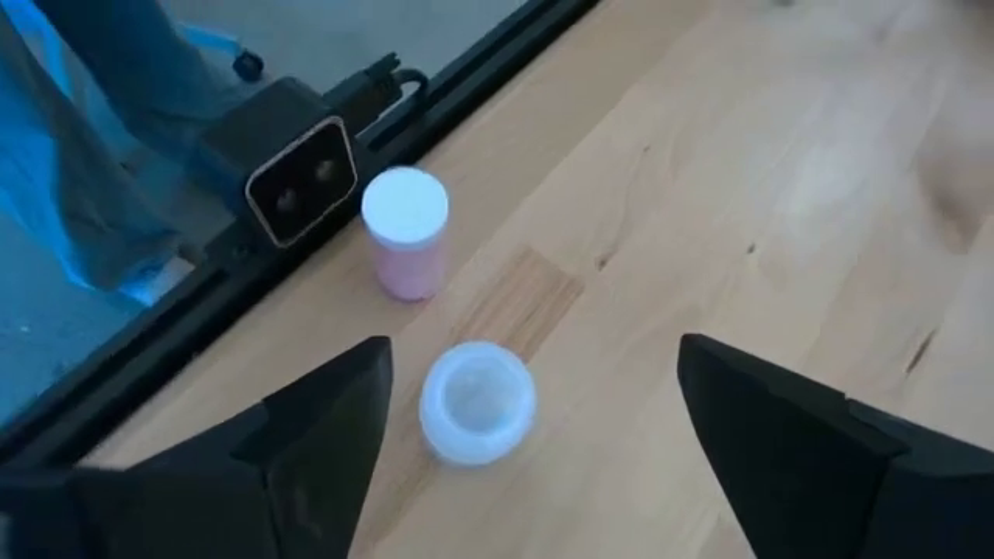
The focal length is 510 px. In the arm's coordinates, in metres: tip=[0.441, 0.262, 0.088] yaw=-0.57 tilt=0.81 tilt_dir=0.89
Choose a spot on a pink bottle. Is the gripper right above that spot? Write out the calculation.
Pink bottle: at (406, 199)
Going straight down, the gripper lands at: (517, 400)
Error right in the picture ≈ -0.035 m
Error up in the picture ≈ 0.060 m
Picture right, in the arm's axes = (cos(yaw), sin(yaw)) = (cos(-0.57), sin(-0.57)) = (0.842, -0.540)
Picture up, in the arm's axes = (-sin(yaw), cos(yaw)) = (0.540, 0.842)
Move = error right × picture right + error up × picture up = -0.035 × (0.842, -0.540) + 0.060 × (0.540, 0.842) = (0.003, 0.069) m
New position = tip + move = (0.441, 0.262) + (0.003, 0.069) = (0.444, 0.331) m
Distance to move = √(0.003² + 0.069²) = 0.069 m
Lined up (within 0.02 m)? 0.069 ≥ 0.02, so no
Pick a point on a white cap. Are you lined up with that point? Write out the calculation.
White cap: at (477, 395)
Going straight down, the gripper lands at: (517, 400)
Error right in the picture ≈ -0.011 m
Error up in the picture ≈ 0.001 m
Picture right, in the arm's axes = (cos(yaw), sin(yaw)) = (cos(-0.57), sin(-0.57)) = (0.842, -0.540)
Picture up, in the arm's axes = (-sin(yaw), cos(yaw)) = (0.540, 0.842)
Move = error right × picture right + error up × picture up = -0.011 × (0.842, -0.540) + 0.001 × (0.540, 0.842) = (-0.009, 0.007) m
New position = tip + move = (0.441, 0.262) + (-0.009, 0.007) = (0.432, 0.269) m
Distance to move = √((-0.009)² + 0.007²) = 0.011 m
Lined up (within 0.02 m)? 0.011 < 0.02, so yes
